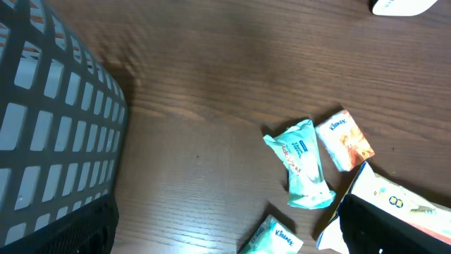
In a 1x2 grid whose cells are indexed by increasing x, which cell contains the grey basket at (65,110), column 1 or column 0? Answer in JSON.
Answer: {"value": "column 0"}
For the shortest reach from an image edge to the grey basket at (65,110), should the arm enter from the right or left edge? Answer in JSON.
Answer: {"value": "left"}
